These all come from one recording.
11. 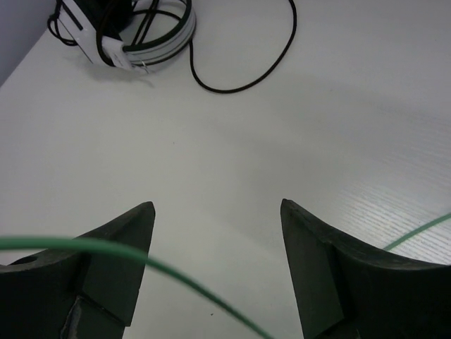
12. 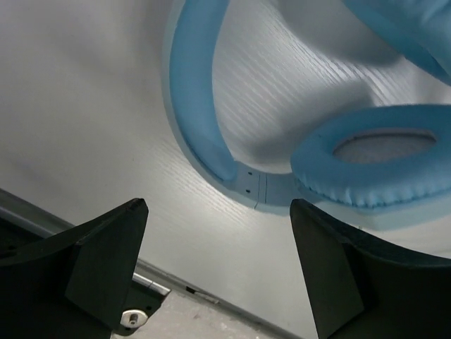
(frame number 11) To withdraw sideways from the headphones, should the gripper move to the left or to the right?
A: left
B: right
B
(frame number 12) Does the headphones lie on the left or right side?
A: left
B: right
B
